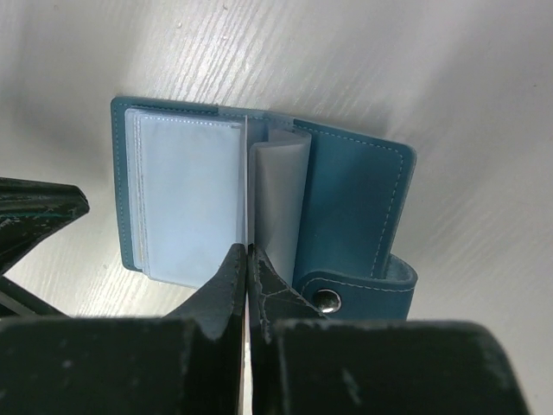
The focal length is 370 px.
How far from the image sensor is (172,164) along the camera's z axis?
17.7cm

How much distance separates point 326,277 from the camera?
0.123 meters

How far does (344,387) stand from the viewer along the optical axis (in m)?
0.031

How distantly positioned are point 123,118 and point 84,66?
3.2 cm

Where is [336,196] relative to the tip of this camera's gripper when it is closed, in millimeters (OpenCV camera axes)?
(36, -22, 2)

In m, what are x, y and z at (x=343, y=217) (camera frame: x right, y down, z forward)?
(0.026, 0.004, 0.151)

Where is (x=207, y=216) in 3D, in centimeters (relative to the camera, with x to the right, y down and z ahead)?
(-3.4, 0.4, 18.1)

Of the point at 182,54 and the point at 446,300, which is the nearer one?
the point at 182,54

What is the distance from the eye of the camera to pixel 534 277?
18.8 cm

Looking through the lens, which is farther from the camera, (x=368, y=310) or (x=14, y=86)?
(x=14, y=86)

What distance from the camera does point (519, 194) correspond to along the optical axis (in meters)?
0.175

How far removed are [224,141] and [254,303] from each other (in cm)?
9.6

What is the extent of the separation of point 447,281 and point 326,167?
0.314 feet

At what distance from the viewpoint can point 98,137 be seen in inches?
7.81

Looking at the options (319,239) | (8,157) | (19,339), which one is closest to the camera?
(19,339)

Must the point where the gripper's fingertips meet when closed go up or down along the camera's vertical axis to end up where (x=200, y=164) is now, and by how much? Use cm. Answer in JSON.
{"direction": "up", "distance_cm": 3.7}

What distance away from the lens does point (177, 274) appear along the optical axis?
198 mm

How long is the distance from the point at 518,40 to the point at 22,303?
328 mm

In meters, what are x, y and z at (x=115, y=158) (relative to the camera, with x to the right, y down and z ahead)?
(-0.088, -0.027, 0.199)

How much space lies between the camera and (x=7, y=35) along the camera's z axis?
18.6 centimetres

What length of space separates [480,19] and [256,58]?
9.2 centimetres

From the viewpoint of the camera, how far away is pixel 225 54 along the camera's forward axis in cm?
17.2

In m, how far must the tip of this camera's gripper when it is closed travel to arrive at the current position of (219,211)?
0.037

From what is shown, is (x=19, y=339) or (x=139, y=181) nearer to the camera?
(x=19, y=339)

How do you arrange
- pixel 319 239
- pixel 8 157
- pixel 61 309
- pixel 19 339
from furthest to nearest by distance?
pixel 61 309 > pixel 8 157 > pixel 319 239 > pixel 19 339

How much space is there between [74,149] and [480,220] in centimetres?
21.5

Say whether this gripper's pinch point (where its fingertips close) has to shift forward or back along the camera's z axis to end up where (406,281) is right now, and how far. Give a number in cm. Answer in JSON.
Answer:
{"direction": "back", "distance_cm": 2.2}
